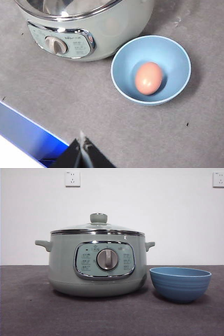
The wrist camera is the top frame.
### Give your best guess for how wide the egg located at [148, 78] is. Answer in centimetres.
4.3cm.

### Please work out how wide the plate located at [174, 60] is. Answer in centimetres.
11.9cm.

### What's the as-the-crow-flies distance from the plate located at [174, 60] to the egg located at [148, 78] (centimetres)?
5.6cm.

